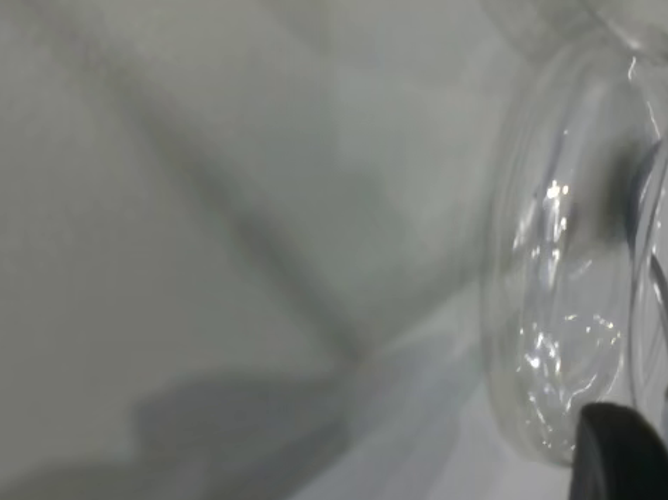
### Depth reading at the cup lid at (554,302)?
18.4 centimeters from the camera.

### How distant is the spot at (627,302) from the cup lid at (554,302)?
Just about 4.7 centimeters.

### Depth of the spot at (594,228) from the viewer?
19.6 centimeters or so.

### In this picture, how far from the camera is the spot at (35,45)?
Estimated at 8.1 centimeters.

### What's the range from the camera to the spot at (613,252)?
Maybe 20.8 centimeters.

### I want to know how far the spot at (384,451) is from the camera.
14.0 centimeters.

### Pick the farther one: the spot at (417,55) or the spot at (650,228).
Probably the spot at (650,228).

